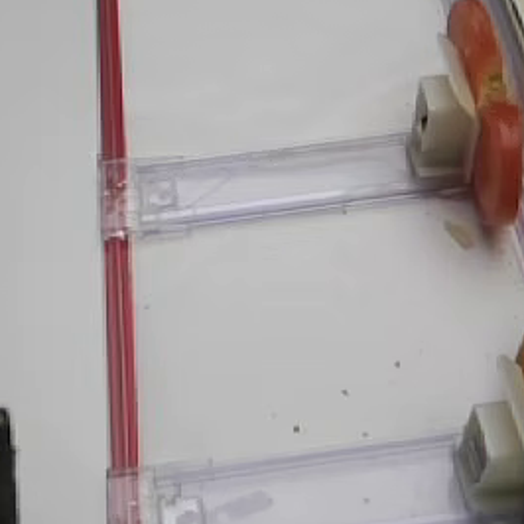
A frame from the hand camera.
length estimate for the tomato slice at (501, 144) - 4.5 cm
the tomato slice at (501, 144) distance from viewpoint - 34.5 cm
